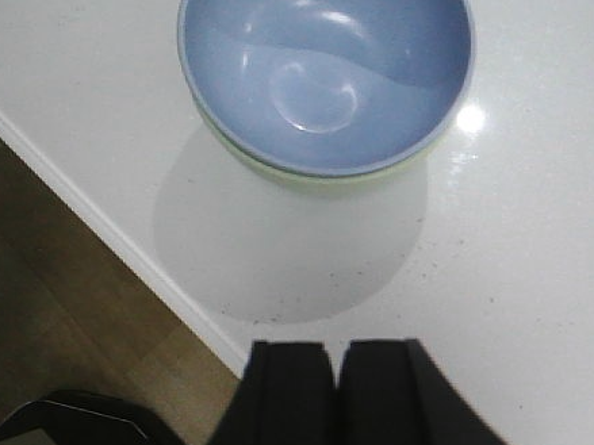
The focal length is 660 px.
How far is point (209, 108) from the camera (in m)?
0.303
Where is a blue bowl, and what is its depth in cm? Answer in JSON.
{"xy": [326, 37], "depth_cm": 36.9}
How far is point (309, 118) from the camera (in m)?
0.365
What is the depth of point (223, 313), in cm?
33.3
